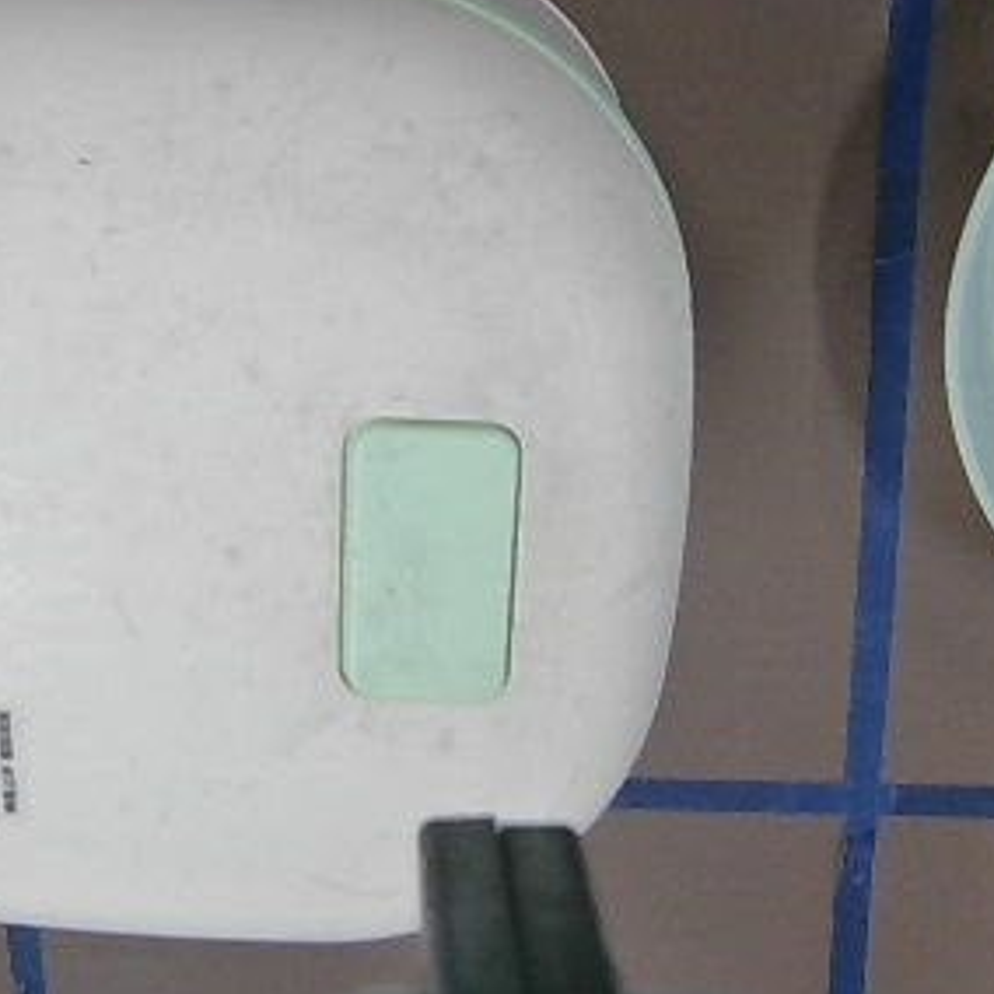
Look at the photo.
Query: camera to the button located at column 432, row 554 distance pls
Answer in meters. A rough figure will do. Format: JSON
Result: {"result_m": 0.24}
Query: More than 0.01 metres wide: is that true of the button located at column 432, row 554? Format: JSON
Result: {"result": true}
